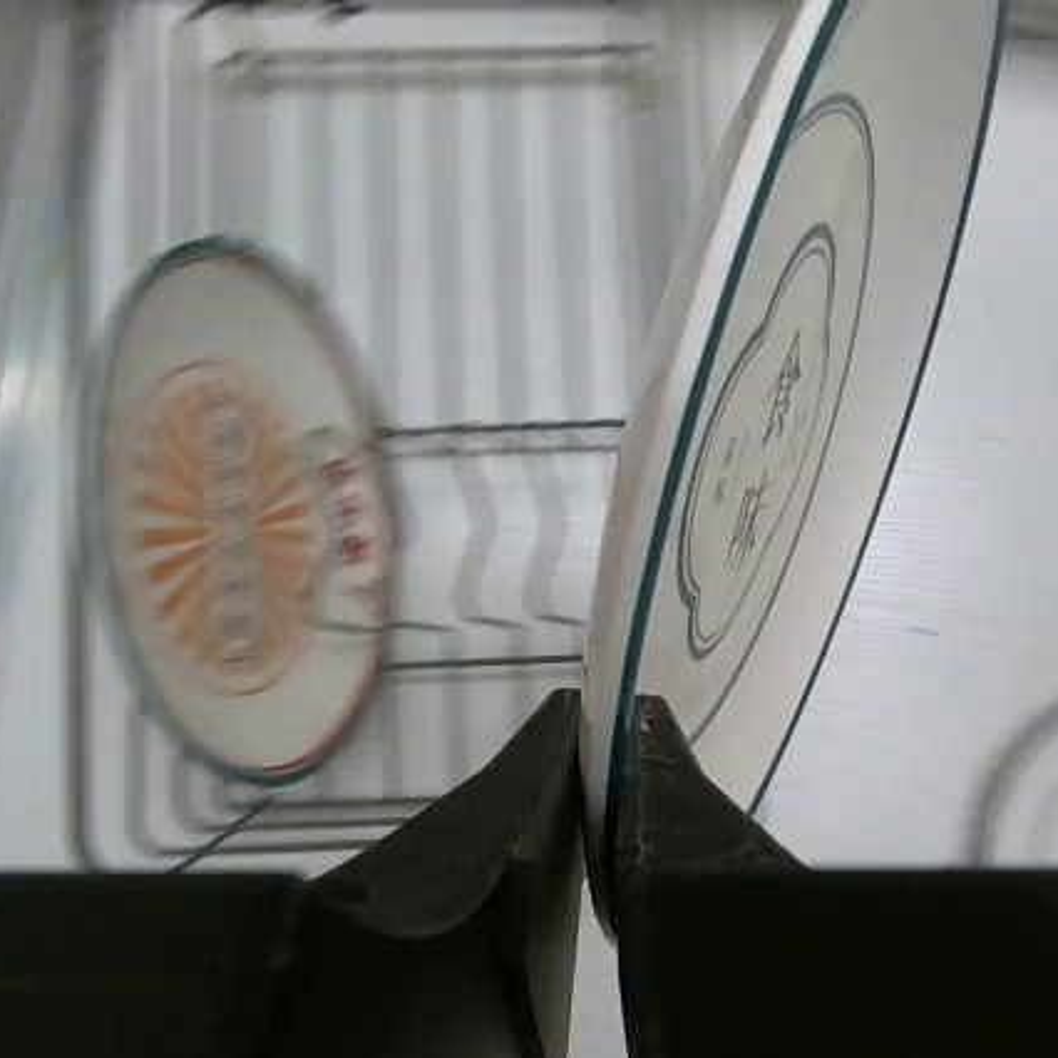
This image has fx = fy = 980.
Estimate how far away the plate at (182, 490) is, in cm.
36.1
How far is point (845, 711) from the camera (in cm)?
47.5
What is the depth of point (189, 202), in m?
0.48
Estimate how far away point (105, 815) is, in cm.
45.7
